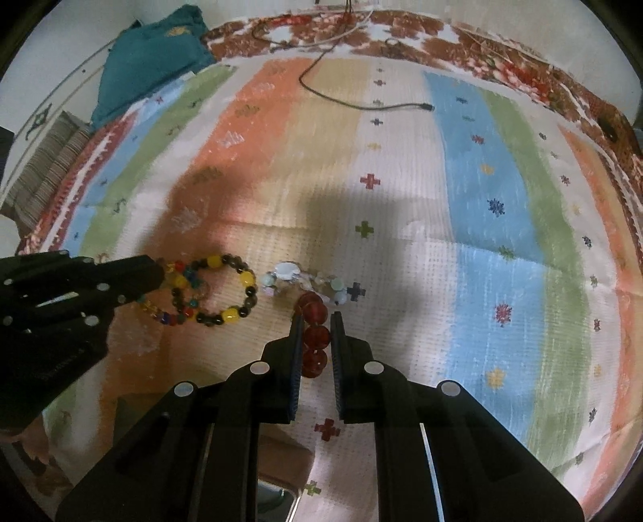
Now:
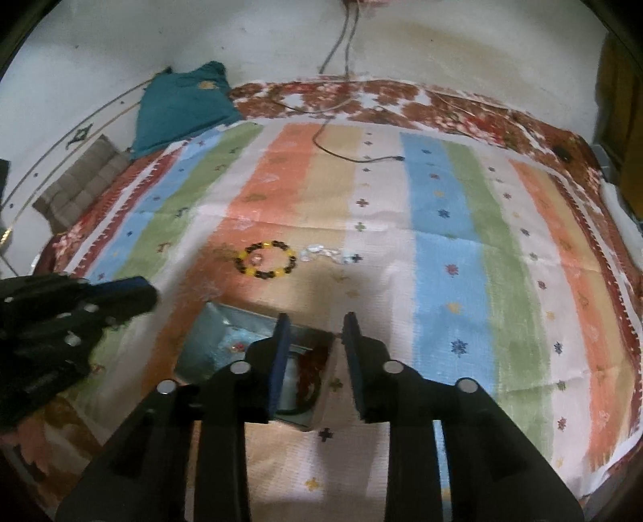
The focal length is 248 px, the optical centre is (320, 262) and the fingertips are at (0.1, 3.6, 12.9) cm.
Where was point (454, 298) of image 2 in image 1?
[499, 362]
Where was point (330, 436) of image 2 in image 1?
out of view
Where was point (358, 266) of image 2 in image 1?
[359, 309]
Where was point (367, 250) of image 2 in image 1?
[376, 277]
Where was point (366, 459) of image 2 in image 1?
out of view
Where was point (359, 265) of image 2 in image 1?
[361, 306]
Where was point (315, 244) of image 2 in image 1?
[288, 263]
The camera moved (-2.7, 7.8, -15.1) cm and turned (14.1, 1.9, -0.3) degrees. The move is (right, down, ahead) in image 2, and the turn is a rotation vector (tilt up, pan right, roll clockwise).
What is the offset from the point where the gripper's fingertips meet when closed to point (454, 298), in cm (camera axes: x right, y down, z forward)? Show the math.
Same point in image 1: (499, 362)
Lens distortion: too large to triangulate
Estimated depth ≈ 28.7 cm
Right of the camera ≈ 17.4 cm
Down from the camera ≈ 4.6 cm
Offset = (right, down, depth) − fingertips = (17.4, 4.6, 28.7) − (0.1, 3.6, 12.9) = (17.3, 1.0, 15.8) cm
Is that point where the fingertips would close? no
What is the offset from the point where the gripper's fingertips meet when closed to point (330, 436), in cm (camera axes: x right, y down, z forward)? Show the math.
Same point in image 1: out of view, so can't triangulate
Estimated depth ≈ 19.9 cm
Right of the camera ≈ 0.9 cm
Down from the camera ≈ 17.0 cm
Offset = (right, down, depth) − fingertips = (0.9, 17.0, 19.9) − (0.1, 3.6, 12.9) = (0.8, 13.4, 7.0) cm
Is that point where the fingertips would close? no
